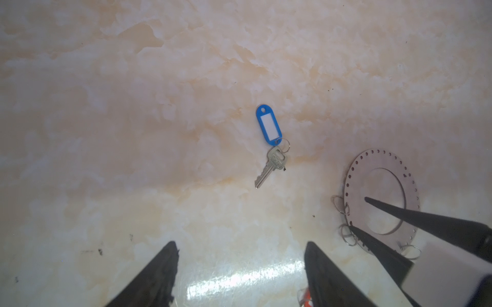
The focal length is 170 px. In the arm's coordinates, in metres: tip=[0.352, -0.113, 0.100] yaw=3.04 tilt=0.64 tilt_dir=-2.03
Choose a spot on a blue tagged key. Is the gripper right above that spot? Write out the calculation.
Blue tagged key: at (272, 133)
Going straight down, the gripper lands at: (215, 216)
Error right in the picture ~ 0.067 m
Error up in the picture ~ 0.086 m
Picture right, in the arm's axes = (cos(yaw), sin(yaw)) = (cos(3.04), sin(3.04)) = (-0.995, 0.101)
Picture up, in the arm's axes = (-sin(yaw), cos(yaw)) = (-0.101, -0.995)
Move = error right * picture right + error up * picture up = 0.067 * (-0.995, 0.101) + 0.086 * (-0.101, -0.995) = (-0.075, -0.079) m
Goal = tip + move = (0.352, -0.113) + (-0.075, -0.079) = (0.277, -0.192) m
Length of the move = sqrt((-0.075)**2 + (-0.079)**2) = 0.109 m
Lined up (within 0.02 m)? 0.109 >= 0.02, so no
